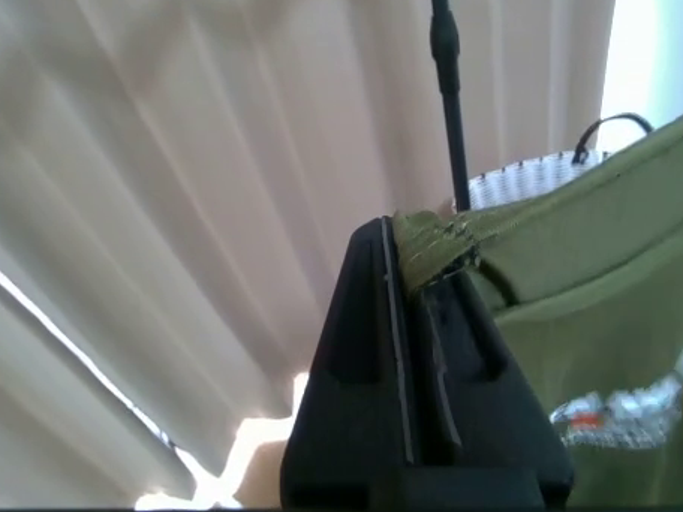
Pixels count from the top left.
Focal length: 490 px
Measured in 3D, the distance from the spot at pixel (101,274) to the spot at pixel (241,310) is 266 mm.
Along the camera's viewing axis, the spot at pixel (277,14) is 729 mm out.
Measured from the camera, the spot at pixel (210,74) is 709 mm away.
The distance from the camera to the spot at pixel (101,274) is 770 mm.
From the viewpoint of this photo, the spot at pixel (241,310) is 948 mm away.
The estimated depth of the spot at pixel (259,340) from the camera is 1009 mm.
